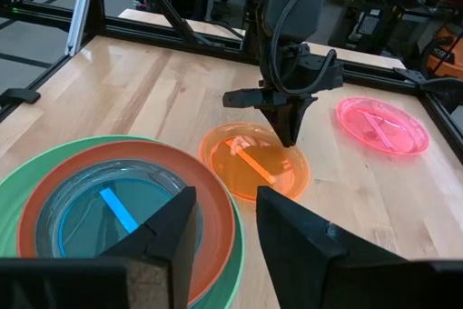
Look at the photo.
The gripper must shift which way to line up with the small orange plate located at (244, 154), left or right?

Right, I think.

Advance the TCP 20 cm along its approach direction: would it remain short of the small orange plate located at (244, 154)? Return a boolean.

True

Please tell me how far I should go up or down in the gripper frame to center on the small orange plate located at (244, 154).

Move the gripper 10.7 cm down.

